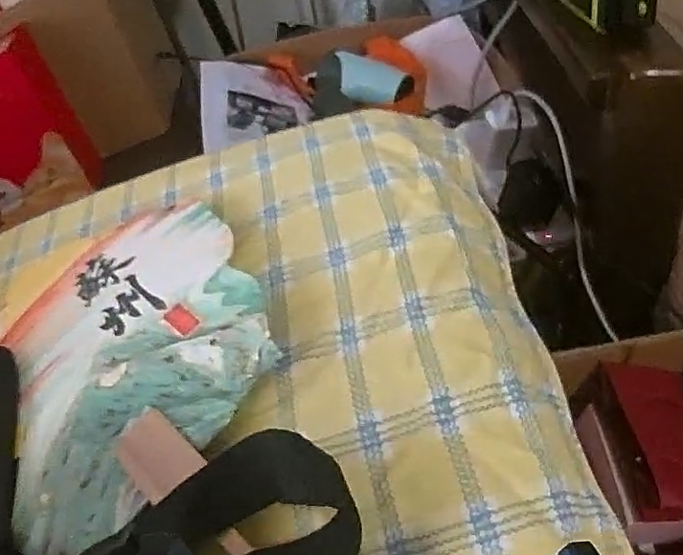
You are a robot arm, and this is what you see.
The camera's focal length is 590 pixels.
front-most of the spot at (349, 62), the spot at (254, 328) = The spot at (254, 328)
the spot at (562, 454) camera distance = 8 inches
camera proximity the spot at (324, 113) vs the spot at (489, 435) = The spot at (489, 435)
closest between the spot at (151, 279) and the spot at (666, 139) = The spot at (151, 279)
